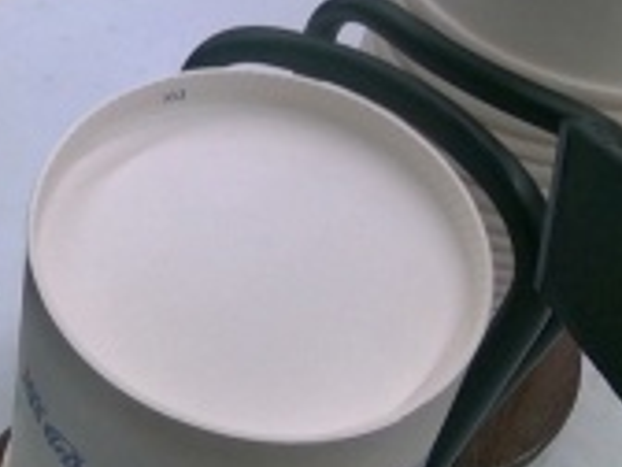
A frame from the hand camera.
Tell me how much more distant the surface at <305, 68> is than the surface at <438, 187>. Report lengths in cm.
2 cm
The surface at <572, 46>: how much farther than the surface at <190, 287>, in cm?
5 cm
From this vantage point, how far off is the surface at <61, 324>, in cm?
9 cm
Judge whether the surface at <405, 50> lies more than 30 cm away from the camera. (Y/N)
N
